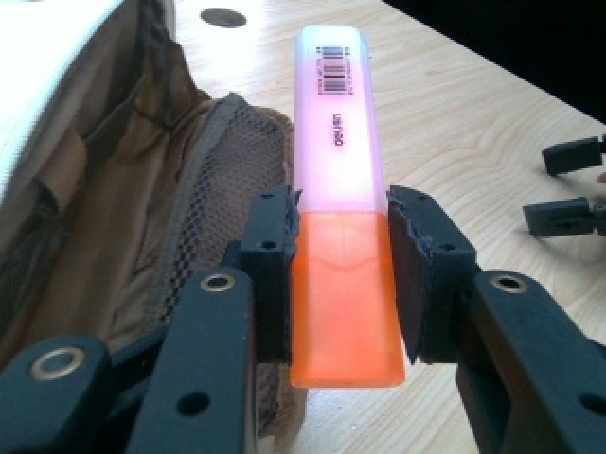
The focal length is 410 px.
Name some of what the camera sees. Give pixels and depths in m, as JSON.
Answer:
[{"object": "orange cap", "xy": [343, 305], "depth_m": 0.082}]

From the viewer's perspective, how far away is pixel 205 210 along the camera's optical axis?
18.5 centimetres

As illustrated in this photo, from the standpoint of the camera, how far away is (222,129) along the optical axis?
0.229 meters

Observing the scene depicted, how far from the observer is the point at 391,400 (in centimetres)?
19.3

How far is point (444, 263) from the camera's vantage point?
3.01 inches

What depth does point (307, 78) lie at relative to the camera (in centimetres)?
11.5

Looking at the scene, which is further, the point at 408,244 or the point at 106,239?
the point at 106,239

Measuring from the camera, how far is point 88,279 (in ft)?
0.659

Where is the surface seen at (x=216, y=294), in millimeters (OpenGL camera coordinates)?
(-15, -12, -71)

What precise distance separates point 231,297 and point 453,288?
1.66 inches

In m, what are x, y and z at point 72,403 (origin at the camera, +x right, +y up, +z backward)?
(-0.028, -0.022, -0.051)

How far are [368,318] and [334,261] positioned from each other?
0.045 ft

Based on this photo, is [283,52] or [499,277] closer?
[499,277]

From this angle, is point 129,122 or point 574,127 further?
point 574,127

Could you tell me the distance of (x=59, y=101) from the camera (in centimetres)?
11.9

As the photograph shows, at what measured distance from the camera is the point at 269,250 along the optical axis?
7.7 centimetres

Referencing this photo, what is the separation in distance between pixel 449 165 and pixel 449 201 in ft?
0.151

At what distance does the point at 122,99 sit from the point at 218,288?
0.516 ft
